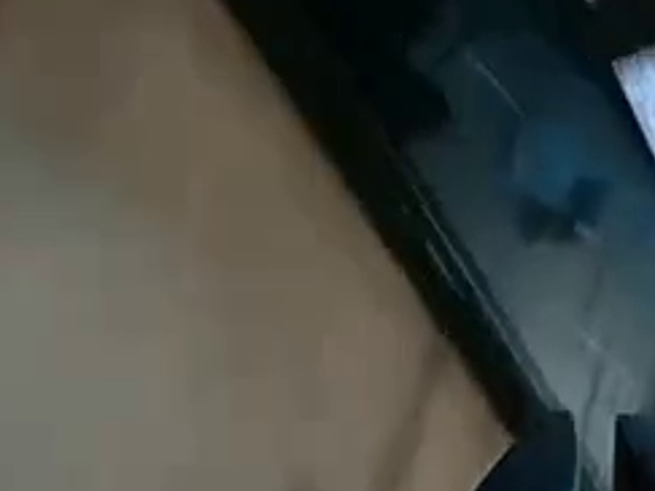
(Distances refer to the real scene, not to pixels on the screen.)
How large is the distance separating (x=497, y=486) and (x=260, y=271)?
60mm

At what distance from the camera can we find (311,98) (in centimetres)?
14.3

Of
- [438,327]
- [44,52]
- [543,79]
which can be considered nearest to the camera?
[44,52]

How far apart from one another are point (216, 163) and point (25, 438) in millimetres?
44

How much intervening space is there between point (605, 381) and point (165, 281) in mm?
98

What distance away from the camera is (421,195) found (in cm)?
14.9

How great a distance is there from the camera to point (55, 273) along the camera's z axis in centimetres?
11.3

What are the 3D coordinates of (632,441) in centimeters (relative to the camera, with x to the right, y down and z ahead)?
(3.3, 2.1, 8.8)

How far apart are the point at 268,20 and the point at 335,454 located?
6.7 centimetres

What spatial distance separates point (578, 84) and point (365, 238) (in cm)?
7.2

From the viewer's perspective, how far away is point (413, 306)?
0.486 ft

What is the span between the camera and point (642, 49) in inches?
5.56

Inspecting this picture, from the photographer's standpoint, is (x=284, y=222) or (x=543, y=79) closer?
(x=284, y=222)

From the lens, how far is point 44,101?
11.6 centimetres

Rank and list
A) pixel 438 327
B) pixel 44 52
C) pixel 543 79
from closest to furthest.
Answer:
pixel 44 52, pixel 438 327, pixel 543 79

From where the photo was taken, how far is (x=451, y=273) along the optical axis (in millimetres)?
153

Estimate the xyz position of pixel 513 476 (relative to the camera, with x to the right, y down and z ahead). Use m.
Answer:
(0.018, 0.022, 0.081)

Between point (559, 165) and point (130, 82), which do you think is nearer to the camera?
point (130, 82)

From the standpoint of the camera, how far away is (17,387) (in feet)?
0.35

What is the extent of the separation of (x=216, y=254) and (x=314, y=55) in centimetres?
3.8

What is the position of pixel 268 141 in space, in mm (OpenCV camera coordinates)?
(-8, -15, 136)

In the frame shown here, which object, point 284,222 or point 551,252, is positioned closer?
point 284,222

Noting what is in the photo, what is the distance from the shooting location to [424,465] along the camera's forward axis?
14.4cm
